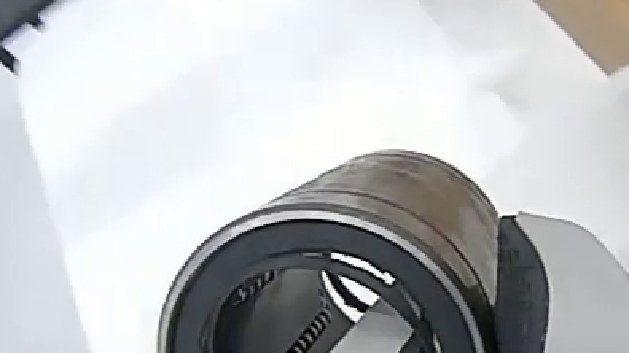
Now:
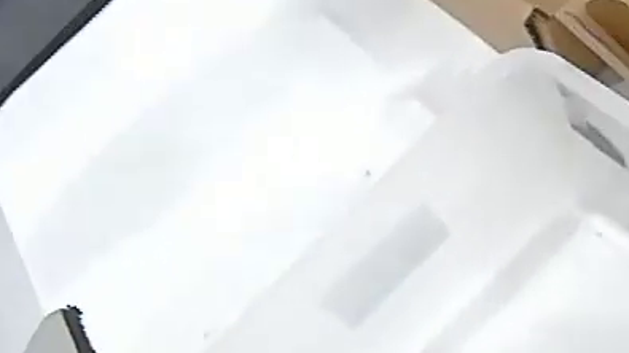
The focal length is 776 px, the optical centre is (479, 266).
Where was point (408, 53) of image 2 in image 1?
[489, 39]
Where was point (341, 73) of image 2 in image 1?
[416, 50]
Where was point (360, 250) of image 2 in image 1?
hidden
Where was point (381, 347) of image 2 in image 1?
hidden
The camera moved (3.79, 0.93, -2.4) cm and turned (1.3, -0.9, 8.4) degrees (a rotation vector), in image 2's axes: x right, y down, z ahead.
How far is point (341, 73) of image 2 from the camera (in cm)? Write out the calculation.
In image 1: (416, 50)
Lens distortion: small
Without the rotation = (416, 50) rotated by (-1.3, 0.9, -8.4) degrees = (399, 80)
Disparity in x = 399 - 341 = 58 px
Pixels from centre = 399 - 479 = -80 px
Depth = (focal length * move right - pixels from centre * move ahead) / disparity = (776 * 3.79 - (-80) * (-2.4)) / 58 = (2941.04 - 192) / 58 = 2749.04 / 58 = 47.4 cm
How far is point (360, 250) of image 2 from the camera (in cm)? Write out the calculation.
In image 1: hidden, so can't triangulate
Depth: about 31.5 cm
